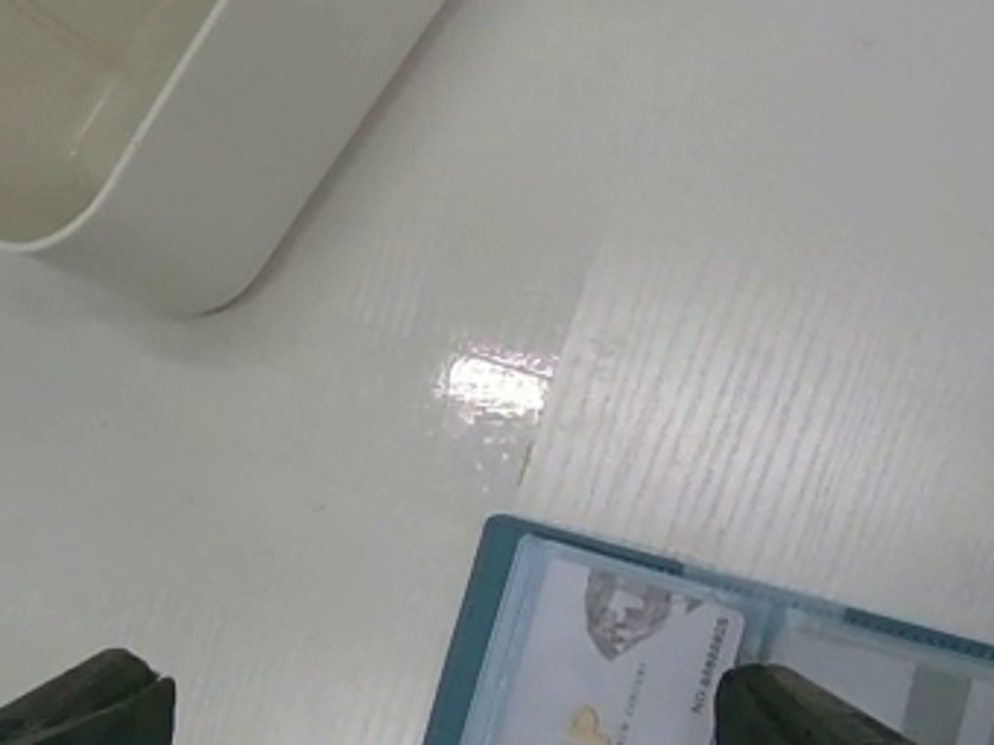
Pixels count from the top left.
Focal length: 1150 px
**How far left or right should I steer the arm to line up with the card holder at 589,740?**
Right: 3.6 centimetres

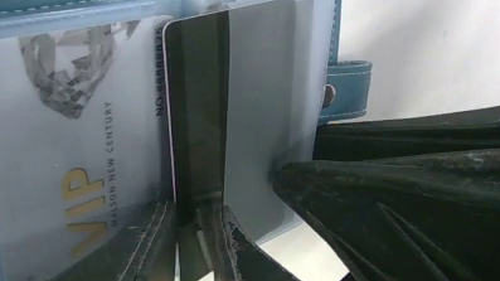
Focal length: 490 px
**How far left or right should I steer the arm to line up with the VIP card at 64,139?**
Left: 3.1 centimetres

